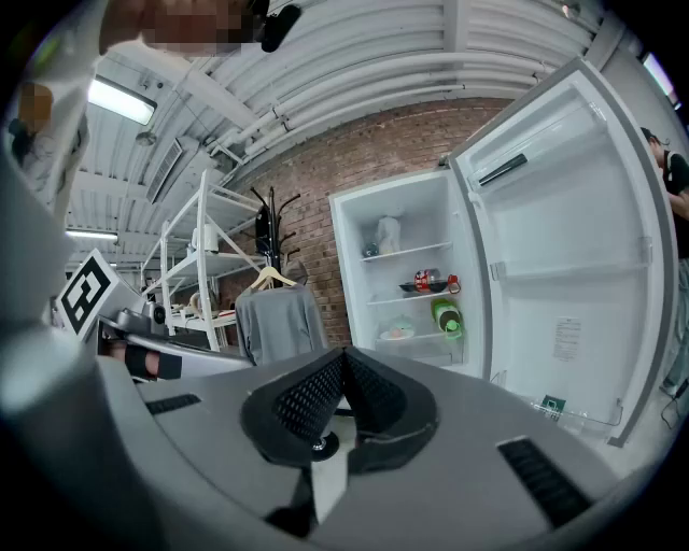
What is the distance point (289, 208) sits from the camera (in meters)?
1.355

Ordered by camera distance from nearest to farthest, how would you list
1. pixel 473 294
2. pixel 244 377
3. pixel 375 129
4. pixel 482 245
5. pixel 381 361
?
pixel 244 377 < pixel 381 361 < pixel 482 245 < pixel 473 294 < pixel 375 129

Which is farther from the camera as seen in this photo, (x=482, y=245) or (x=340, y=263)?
(x=340, y=263)

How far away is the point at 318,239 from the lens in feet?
4.116

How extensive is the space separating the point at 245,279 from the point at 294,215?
796mm

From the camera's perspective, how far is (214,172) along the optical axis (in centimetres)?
139.3

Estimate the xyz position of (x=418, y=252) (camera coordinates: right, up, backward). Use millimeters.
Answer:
(426, 115, -894)

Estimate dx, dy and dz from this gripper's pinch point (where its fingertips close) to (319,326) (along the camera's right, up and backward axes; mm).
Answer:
(-114, -205, -637)

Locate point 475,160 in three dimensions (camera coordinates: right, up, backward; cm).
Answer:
(35.5, 30.4, -32.1)

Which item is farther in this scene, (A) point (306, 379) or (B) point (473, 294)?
(B) point (473, 294)

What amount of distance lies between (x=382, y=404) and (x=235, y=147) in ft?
6.872

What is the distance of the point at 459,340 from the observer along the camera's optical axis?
557mm

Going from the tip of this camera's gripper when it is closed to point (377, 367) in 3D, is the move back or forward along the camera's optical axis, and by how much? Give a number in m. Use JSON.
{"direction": "back", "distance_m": 0.028}

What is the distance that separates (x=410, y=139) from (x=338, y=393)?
1519 millimetres

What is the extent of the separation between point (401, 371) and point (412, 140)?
4.892 feet

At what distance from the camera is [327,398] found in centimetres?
8.4

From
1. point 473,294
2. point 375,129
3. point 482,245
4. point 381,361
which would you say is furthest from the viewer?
point 375,129

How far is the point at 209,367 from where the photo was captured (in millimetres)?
87

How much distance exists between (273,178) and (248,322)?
1.393 meters

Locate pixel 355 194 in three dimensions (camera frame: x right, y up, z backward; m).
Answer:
(0.041, 0.294, -0.578)

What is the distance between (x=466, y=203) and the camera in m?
0.394

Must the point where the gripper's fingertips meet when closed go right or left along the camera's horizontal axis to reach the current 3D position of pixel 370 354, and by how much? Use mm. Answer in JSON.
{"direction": "right", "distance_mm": 23}

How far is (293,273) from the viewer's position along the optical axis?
0.822 m

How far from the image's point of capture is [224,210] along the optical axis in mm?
1164

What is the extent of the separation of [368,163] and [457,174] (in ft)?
3.007

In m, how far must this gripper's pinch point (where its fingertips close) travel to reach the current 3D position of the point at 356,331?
0.505

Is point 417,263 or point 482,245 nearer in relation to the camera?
point 482,245
